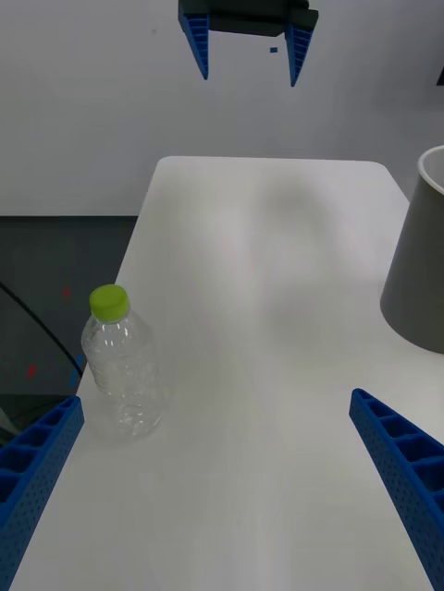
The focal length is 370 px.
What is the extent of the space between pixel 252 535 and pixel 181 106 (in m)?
1.69

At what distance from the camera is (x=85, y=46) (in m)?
1.46

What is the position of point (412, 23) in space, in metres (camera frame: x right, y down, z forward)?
(0.773, -1.100, 1.436)

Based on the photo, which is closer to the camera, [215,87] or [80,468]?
[80,468]

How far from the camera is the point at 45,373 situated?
1343 mm

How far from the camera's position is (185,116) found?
1.66 m

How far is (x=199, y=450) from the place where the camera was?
1.348ft

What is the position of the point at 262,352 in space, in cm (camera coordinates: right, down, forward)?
(6.2, 7.6, 51.5)

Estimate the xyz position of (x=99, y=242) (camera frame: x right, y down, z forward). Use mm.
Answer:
(-616, -294, 1888)

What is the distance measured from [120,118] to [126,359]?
164.0 cm

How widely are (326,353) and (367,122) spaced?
5.208ft

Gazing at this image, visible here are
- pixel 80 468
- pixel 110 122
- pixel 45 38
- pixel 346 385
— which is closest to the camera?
pixel 80 468

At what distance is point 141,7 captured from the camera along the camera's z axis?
1.38m

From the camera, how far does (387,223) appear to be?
757 millimetres

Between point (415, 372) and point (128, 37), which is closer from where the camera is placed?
point (415, 372)

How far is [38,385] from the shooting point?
4.304ft

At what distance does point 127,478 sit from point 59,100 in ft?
5.65

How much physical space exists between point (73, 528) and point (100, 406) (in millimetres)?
132

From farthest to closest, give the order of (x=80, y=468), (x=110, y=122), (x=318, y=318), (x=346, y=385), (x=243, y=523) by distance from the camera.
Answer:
1. (x=110, y=122)
2. (x=318, y=318)
3. (x=346, y=385)
4. (x=80, y=468)
5. (x=243, y=523)

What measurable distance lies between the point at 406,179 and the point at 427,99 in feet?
1.29

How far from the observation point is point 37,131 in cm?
168.0

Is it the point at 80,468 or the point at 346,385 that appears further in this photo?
the point at 346,385

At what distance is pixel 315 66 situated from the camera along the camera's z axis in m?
1.53
